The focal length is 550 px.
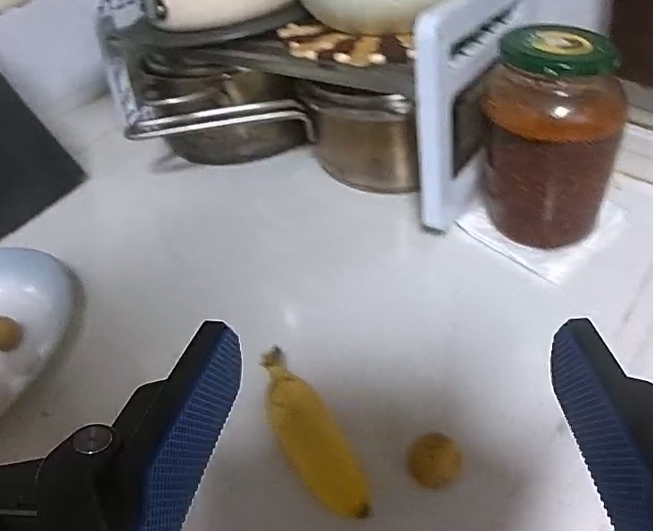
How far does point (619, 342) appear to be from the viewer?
12.11 inches

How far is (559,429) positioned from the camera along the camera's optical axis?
273 millimetres

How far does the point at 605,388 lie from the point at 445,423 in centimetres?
22.1

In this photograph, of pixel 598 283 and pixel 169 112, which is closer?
pixel 598 283

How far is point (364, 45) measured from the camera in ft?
1.235

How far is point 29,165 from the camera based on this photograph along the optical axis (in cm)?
47.8

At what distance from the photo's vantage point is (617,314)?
325 millimetres

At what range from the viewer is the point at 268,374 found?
1.018ft

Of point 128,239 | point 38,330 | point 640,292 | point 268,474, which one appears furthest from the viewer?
point 128,239

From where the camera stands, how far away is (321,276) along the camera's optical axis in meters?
0.396

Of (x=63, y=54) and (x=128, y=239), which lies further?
(x=63, y=54)

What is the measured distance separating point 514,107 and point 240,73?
24.9cm

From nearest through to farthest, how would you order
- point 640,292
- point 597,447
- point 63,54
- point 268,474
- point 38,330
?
point 597,447 < point 268,474 < point 640,292 < point 38,330 < point 63,54

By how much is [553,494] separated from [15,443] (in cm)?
31.9

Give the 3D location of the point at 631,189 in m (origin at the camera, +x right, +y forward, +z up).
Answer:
(0.260, 0.417, 0.059)

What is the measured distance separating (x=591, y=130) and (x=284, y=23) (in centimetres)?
27.0

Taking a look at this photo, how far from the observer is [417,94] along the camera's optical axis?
12.73 inches

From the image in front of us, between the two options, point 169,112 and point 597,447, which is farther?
point 169,112

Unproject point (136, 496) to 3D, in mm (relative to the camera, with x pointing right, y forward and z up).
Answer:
(-29, 74, -35)

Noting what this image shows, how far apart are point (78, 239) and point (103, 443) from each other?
17.17 inches

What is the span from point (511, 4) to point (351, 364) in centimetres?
29.5

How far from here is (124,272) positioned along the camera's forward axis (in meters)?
0.425

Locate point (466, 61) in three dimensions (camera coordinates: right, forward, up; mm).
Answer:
(92, 339, 135)
